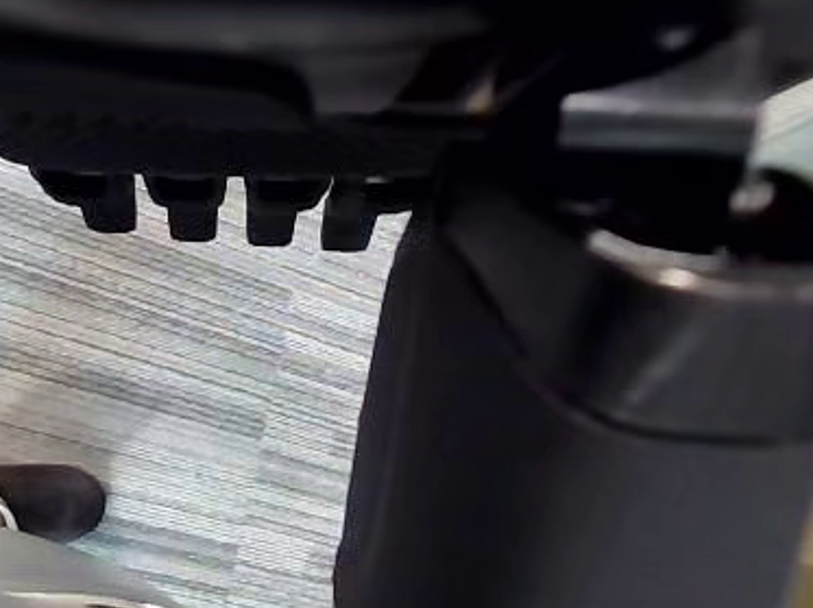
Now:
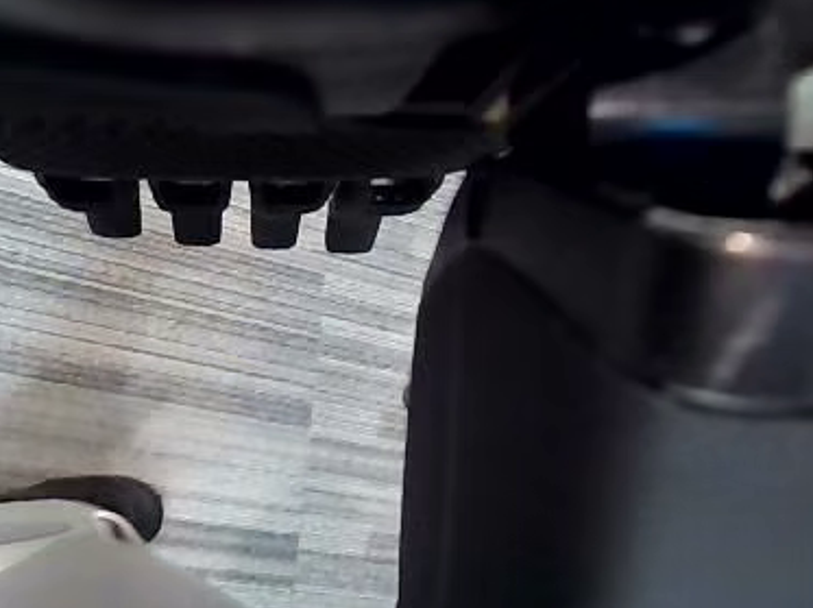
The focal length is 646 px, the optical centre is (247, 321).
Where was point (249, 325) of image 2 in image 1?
[211, 333]
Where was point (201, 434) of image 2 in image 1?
[151, 436]
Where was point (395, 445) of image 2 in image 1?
[344, 464]
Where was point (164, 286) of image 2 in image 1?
[130, 287]
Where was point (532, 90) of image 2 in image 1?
on the gripper
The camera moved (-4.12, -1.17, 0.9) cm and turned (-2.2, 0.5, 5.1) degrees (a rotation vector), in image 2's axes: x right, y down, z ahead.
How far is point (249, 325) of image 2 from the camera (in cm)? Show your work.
In image 1: (211, 333)
Lens distortion: small
Corrected for the turn = (211, 333) rotated by (2.2, -0.5, -5.1) degrees = (205, 312)
Shift in x = 205 − 249 = -44 px
Pixels from centre = 205 − 247 = -42 px
Depth = (focal length × move right − pixels from centre × move ahead) / shift = (646 × (-4.12) − (-42) × 0.9) / (-44) = (-2661.52 − (-37.8)) / (-44) = -2623.72 / (-44) = 59.6 cm
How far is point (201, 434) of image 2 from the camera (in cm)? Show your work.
In image 1: (151, 436)
Lens distortion: small
Corrected for the turn = (151, 436) rotated by (2.2, -0.5, -5.1) degrees = (155, 419)
Shift in x = 155 − 201 = -46 px
Pixels from centre = 155 − 247 = -92 px
Depth = (focal length × move right − pixels from centre × move ahead) / shift = (646 × (-4.12) − (-92) × 0.9) / (-46) = (-2661.52 − (-82.8)) / (-46) = -2578.72 / (-46) = 56.1 cm
